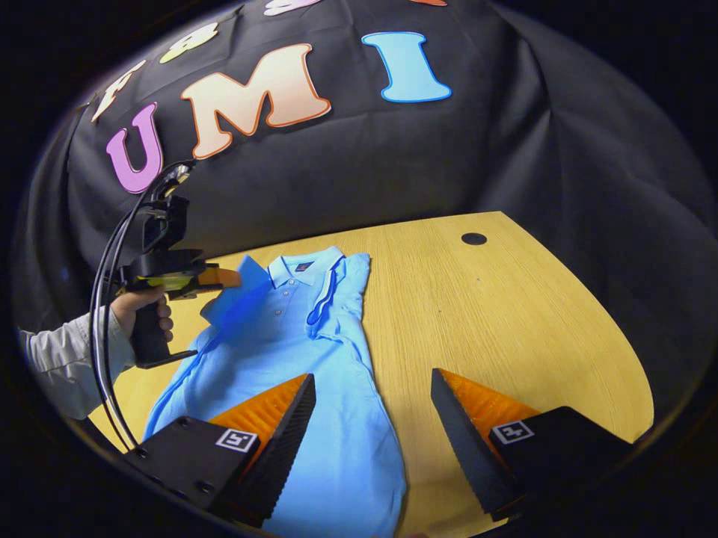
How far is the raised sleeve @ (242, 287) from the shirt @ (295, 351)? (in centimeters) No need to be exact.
18 centimetres
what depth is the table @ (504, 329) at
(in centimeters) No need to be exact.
25 centimetres
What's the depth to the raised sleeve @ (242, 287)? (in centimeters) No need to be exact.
38 centimetres
